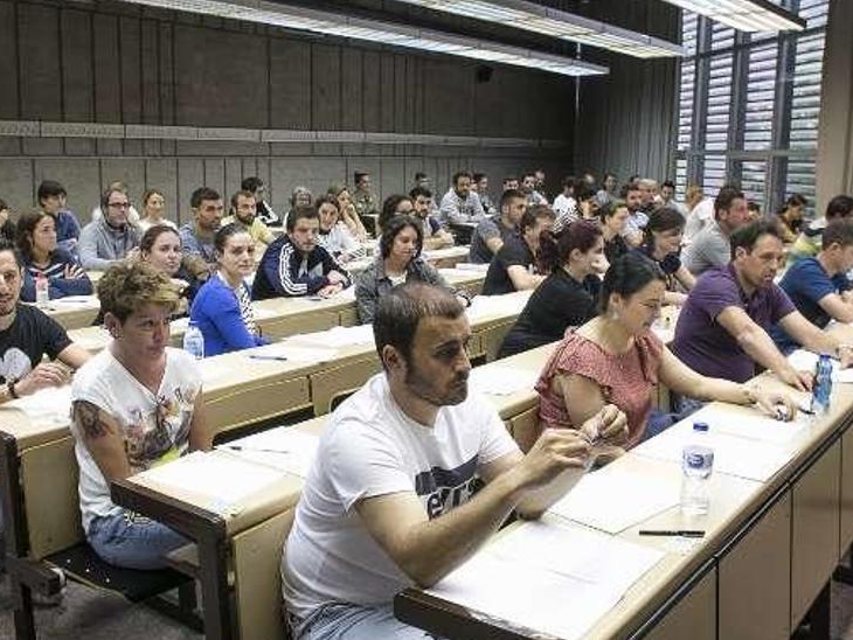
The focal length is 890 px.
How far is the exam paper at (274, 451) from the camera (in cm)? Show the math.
Endpoints: (219, 446), (307, 474)
True size ≈ 26.1 cm
Size in the image = sqrt((307 - 219)^2 + (474 - 446)^2) = 92 px
Depth = focal length * true size / size in the image = 890 * 26.1 / 92 = 252.5 cm
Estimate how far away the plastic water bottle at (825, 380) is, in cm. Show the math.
Endpoints: (826, 354), (818, 414)
True size ≈ 19.7 cm
Size in the image = sqrt((826 - 818)^2 + (414 - 354)^2) = 61 px
Depth = focal length * true size / size in the image = 890 * 19.7 / 61 = 287.4 cm
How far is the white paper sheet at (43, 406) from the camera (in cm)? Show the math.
Endpoints: (4, 406), (73, 398)
True size ≈ 22.1 cm
Size in the image = sqrt((73 - 4)^2 + (406 - 398)^2) = 69 px
Depth = focal length * true size / size in the image = 890 * 22.1 / 69 = 285.1 cm
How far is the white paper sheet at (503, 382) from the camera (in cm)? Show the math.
Endpoints: (471, 378), (534, 385)
True size ≈ 23.4 cm
Size in the image = sqrt((534 - 471)^2 + (385 - 378)^2) = 63 px
Depth = focal length * true size / size in the image = 890 * 23.4 / 63 = 330.6 cm
